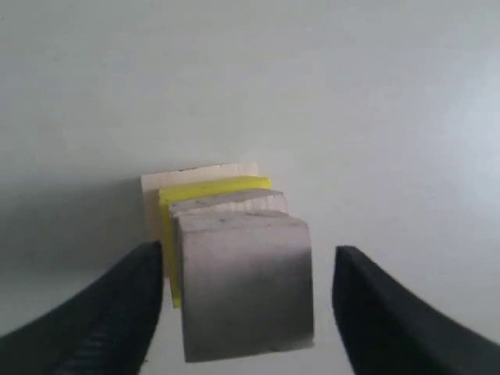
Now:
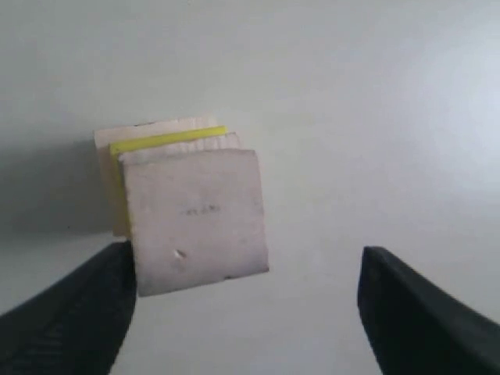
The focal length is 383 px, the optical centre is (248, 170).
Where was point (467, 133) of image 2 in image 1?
out of view
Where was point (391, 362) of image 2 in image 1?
on the gripper
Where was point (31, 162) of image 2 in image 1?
[79, 197]
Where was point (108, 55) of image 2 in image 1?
[157, 98]
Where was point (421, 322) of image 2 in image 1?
on the gripper
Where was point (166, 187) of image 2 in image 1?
[221, 258]
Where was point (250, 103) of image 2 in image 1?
[289, 148]
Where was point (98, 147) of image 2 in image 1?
[145, 189]
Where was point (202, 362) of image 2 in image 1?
out of view
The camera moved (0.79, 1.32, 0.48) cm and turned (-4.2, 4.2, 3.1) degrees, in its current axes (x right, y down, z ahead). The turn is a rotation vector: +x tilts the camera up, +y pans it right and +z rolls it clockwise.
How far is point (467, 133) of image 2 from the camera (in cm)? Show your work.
Same point in image 1: out of view, so can't triangulate
Estimated depth ≈ 41.5 cm
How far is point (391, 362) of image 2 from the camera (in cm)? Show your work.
Same point in image 1: it moves with the camera, so can't triangulate
Estimated depth ≈ 9.8 cm
